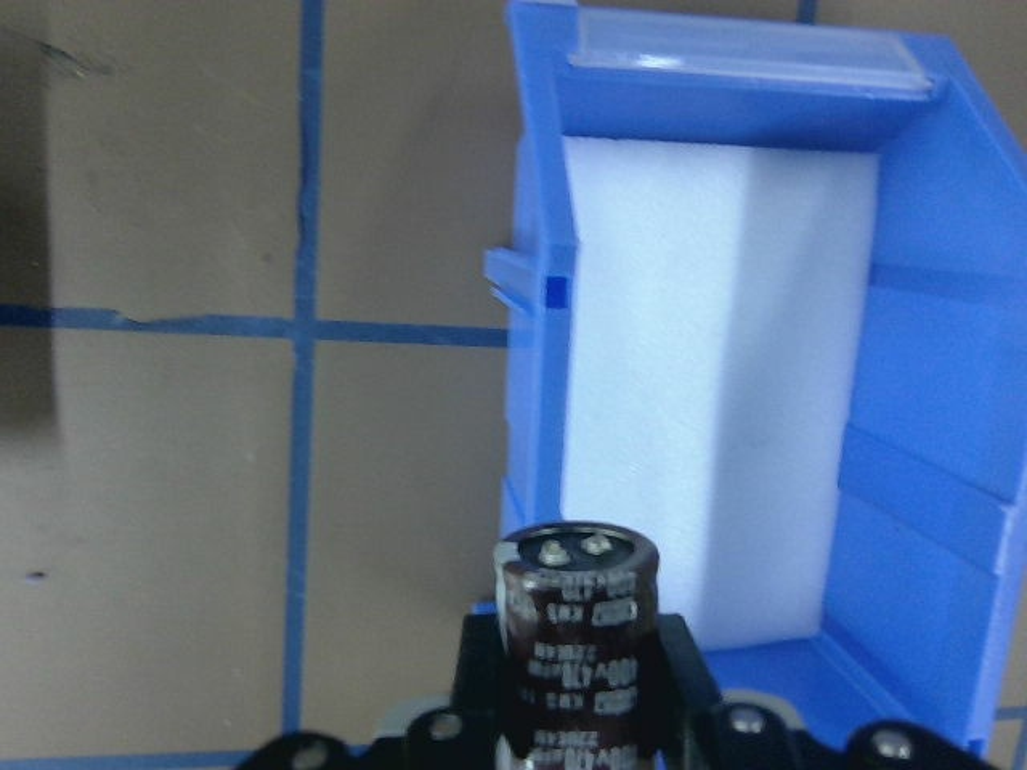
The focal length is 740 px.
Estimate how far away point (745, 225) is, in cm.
36.9
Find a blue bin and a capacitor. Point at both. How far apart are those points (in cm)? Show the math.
Blue bin: at (910, 645), depth: about 35.5 cm
Capacitor: at (575, 581), depth: about 12.6 cm
Offset across the image: about 20.1 cm
Depth offset = 35.5 - 12.6 = 22.9 cm
Total distance = sqrt(offset across the image^2 + depth offset^2) = sqrt(20.1^2 + 22.9^2) = 30.5 cm
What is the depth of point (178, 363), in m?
0.346
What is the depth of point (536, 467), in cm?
25.5
